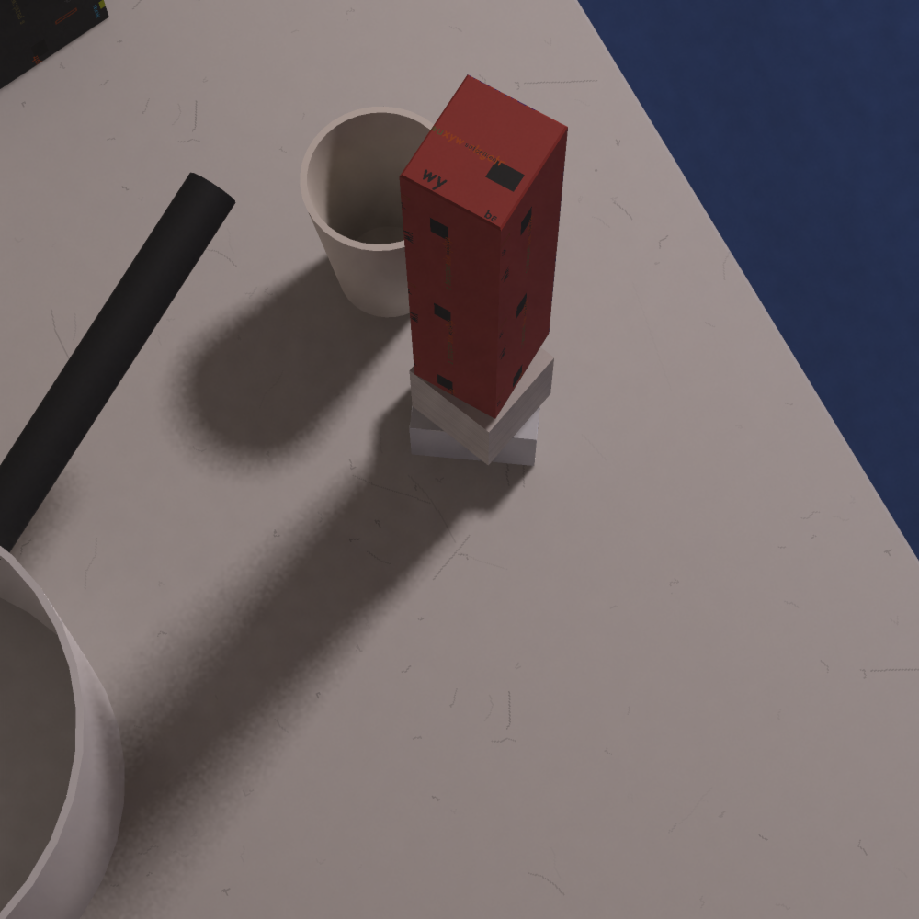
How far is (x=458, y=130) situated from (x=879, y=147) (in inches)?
22.68

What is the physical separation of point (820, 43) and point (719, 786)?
52.2 centimetres

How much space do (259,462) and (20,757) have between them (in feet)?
0.554

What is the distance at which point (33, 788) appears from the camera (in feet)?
2.896

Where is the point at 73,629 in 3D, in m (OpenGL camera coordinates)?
(-0.172, -0.076, -0.909)

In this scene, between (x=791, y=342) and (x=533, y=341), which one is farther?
(x=791, y=342)

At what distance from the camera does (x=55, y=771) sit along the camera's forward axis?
88.5 cm

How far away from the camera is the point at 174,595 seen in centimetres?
91.4

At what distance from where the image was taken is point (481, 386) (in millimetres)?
829

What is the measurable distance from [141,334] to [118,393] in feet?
0.437

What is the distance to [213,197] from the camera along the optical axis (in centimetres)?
81.9

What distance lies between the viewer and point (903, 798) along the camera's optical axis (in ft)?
2.896

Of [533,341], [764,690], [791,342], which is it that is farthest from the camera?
[791,342]

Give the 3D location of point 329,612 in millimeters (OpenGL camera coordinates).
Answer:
(-58, -68, -911)

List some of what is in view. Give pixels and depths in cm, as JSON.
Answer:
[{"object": "cup", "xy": [364, 202], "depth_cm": 94.4}]

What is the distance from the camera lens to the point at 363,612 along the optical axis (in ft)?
2.989

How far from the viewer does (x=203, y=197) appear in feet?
2.684

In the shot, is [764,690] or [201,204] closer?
[201,204]
